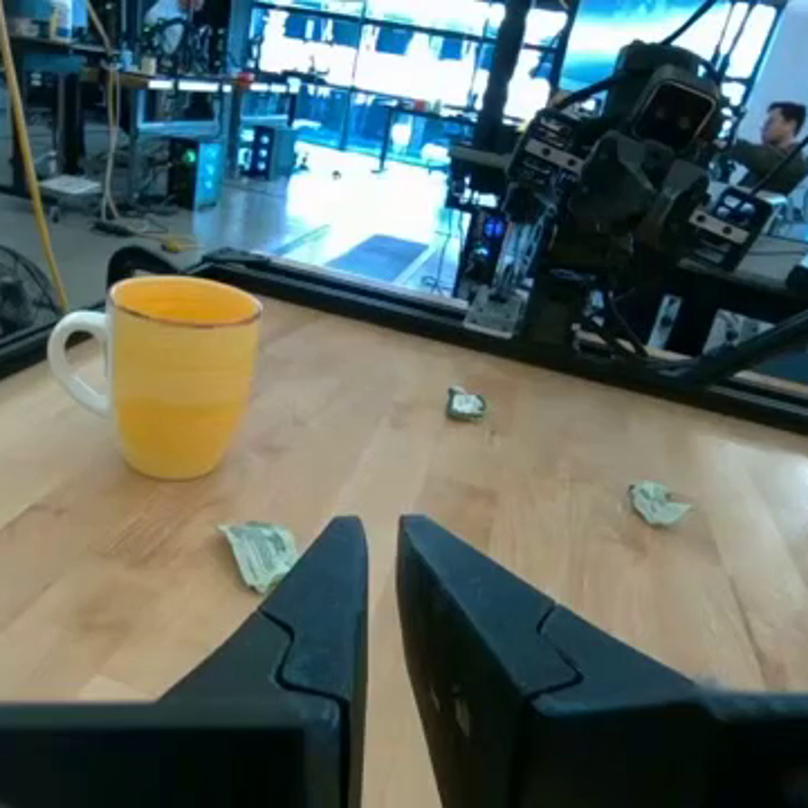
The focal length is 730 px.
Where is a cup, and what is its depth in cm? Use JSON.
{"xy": [176, 326], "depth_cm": 37.7}
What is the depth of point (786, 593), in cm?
42.4
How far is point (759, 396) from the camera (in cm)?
70.1
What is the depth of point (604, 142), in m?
0.50
